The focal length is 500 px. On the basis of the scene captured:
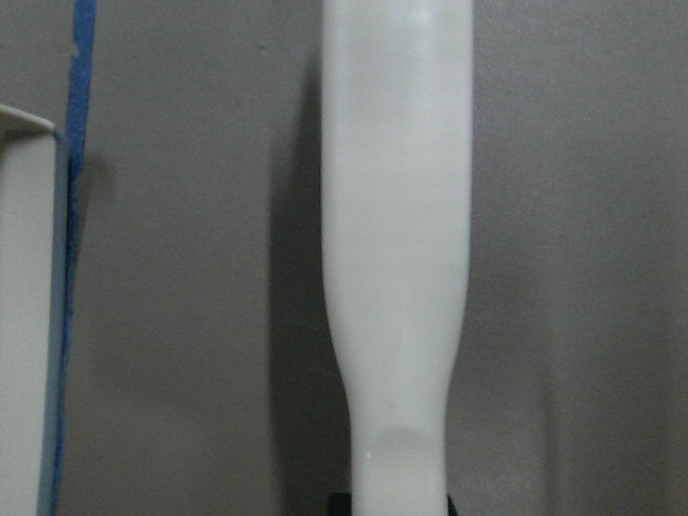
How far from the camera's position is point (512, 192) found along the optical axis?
21.4cm

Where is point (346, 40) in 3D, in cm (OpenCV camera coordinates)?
(0.0, -5.5, 12.6)

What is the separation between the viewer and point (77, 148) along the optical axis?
8.64 inches

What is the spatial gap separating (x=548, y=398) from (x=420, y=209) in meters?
0.130

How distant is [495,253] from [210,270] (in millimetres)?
123

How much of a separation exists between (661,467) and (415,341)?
0.157 meters

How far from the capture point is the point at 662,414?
20.7 cm

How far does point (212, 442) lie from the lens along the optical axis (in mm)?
210

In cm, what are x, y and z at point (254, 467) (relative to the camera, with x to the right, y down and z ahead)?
(-3.8, 8.9, 20.9)

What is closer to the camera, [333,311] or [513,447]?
[333,311]

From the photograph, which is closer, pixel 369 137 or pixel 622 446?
pixel 369 137

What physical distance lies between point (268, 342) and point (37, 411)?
103 mm

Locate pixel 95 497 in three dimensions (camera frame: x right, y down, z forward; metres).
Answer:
(-0.106, 0.102, 0.209)

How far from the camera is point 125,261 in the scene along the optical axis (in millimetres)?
216

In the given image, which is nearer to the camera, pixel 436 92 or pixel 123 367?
pixel 436 92

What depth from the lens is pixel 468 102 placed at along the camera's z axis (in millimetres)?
128

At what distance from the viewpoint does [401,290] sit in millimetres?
122

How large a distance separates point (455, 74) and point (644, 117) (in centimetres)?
13.6

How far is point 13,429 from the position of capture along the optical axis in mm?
210

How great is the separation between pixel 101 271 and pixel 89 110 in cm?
7.2

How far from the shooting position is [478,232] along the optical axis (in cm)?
21.3
